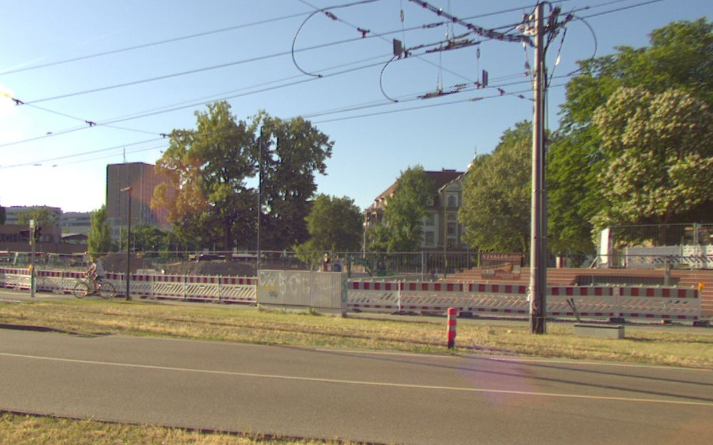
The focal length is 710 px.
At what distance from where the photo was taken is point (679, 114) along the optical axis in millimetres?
46456

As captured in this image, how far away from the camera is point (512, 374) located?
11.0m

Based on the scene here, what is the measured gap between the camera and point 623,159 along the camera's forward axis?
167ft

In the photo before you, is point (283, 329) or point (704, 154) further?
point (704, 154)

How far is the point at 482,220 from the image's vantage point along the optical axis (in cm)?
8273

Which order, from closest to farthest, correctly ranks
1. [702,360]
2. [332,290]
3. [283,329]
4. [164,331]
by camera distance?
1. [702,360]
2. [164,331]
3. [283,329]
4. [332,290]

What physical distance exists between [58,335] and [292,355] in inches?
202

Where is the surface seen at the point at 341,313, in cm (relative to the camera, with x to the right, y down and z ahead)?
(-52, 271, 2212)

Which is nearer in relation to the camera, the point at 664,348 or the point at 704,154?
the point at 664,348

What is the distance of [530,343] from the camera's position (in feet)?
53.1

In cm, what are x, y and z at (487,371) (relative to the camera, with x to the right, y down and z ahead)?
(190, 218, 1106)

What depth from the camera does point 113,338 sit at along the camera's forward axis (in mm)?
13365

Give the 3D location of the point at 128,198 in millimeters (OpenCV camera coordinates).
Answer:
(-9330, -971, 28215)

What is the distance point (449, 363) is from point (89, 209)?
70417 millimetres

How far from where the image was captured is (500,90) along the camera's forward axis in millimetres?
17256

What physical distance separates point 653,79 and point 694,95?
128 inches

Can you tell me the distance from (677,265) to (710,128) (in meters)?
16.0

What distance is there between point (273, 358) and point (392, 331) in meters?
6.63

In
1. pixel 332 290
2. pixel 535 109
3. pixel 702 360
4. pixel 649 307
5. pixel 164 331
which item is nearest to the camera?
pixel 702 360

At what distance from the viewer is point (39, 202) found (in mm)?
30165

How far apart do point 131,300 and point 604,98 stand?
138ft

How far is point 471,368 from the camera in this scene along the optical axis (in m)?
11.4

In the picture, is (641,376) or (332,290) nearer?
(641,376)
